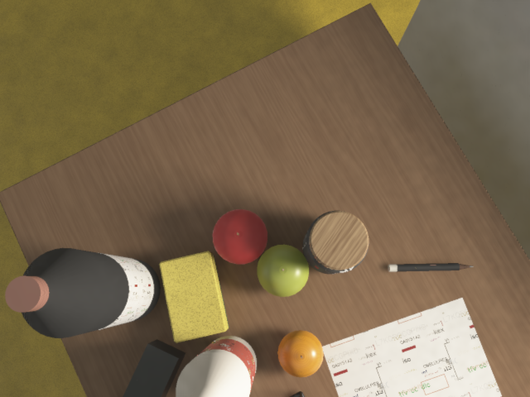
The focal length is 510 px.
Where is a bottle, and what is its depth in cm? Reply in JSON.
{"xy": [83, 292], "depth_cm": 47.9}
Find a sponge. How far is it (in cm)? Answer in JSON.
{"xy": [194, 296], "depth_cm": 69.3}
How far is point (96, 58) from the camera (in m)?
1.459
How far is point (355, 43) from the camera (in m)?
0.786
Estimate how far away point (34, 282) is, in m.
0.429
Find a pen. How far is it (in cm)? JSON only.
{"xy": [426, 267], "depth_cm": 71.7}
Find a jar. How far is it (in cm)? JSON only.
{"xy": [335, 242], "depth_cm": 61.4}
